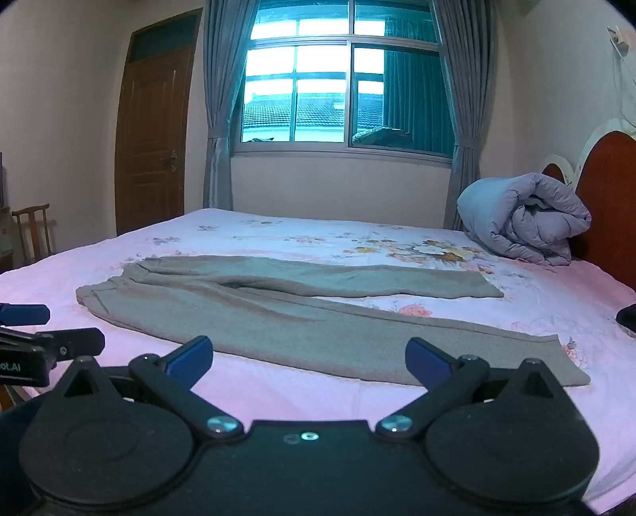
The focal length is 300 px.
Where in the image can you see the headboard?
(608,206)

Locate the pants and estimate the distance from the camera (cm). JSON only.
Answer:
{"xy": [302, 314], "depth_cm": 48.1}

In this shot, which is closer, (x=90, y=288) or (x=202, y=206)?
(x=90, y=288)

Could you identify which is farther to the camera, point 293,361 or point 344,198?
point 344,198

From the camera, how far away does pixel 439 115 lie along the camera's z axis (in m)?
1.83

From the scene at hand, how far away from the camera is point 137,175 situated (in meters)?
2.14

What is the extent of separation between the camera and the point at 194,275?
1.946 feet

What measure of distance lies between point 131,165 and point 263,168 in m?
1.26

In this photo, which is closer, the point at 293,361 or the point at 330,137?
the point at 293,361

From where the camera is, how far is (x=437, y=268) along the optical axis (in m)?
0.77

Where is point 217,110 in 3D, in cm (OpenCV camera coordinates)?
(-68.7, -114.3, 180.7)

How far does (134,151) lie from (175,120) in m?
0.49

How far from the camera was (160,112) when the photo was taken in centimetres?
196.9

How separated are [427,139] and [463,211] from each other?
0.90 meters

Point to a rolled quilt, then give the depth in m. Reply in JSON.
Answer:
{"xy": [525, 222], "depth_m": 0.890}

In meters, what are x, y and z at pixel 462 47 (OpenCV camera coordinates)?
(1.027, -1.560, 1.421)

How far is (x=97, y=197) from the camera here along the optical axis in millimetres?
2072

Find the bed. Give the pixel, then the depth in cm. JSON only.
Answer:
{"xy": [557, 294], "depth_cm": 60.9}

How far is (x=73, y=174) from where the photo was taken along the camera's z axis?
1.75m

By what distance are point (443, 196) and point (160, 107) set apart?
2.33m

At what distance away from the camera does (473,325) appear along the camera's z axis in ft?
1.44
